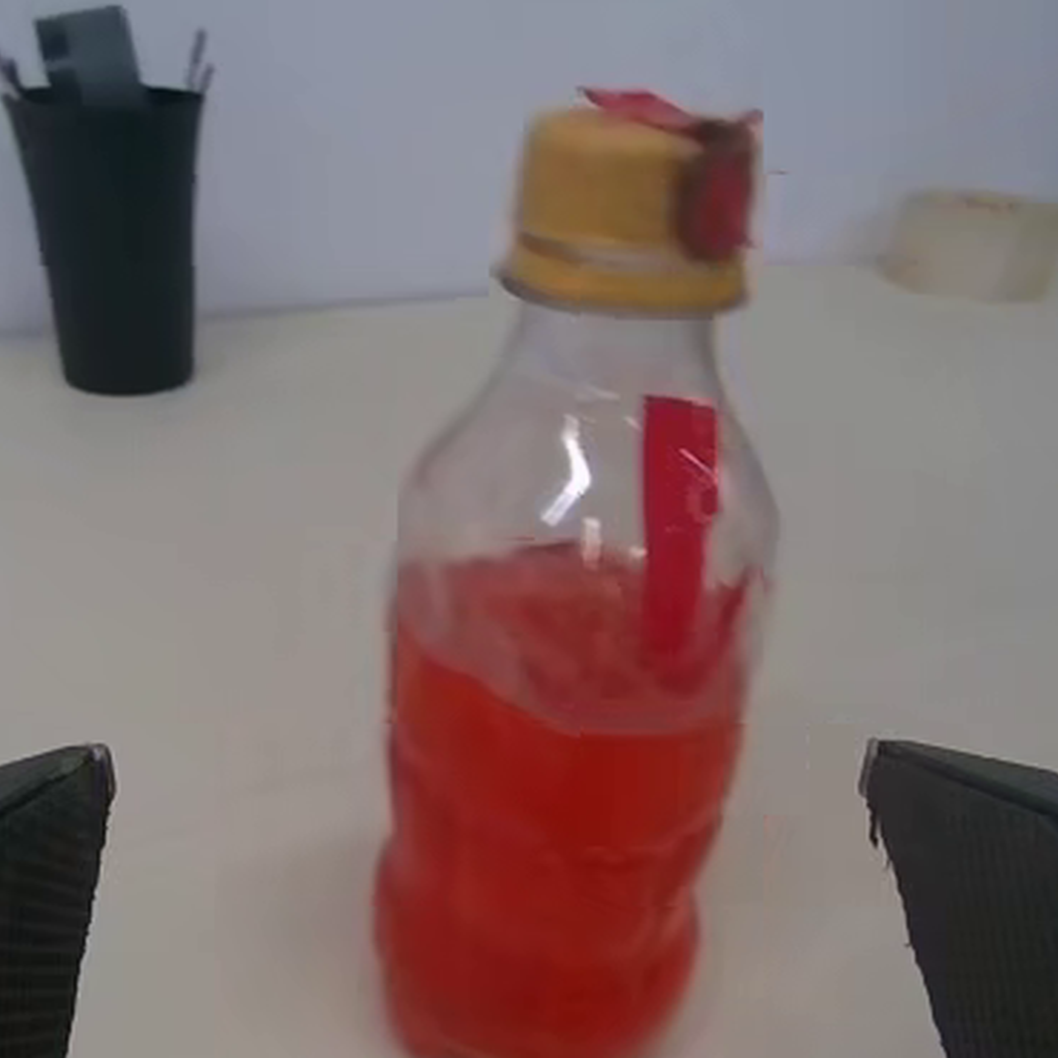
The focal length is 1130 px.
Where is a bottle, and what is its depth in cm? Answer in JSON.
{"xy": [584, 521], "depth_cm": 15.0}
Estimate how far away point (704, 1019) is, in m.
0.228
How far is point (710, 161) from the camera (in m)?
0.128
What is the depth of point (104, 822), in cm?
10.1
